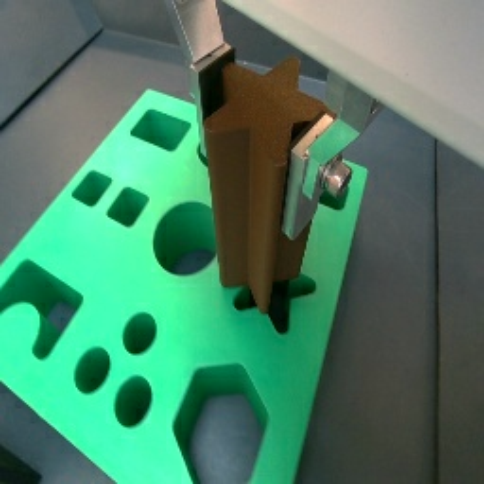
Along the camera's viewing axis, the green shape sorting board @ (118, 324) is 0.194 metres out.
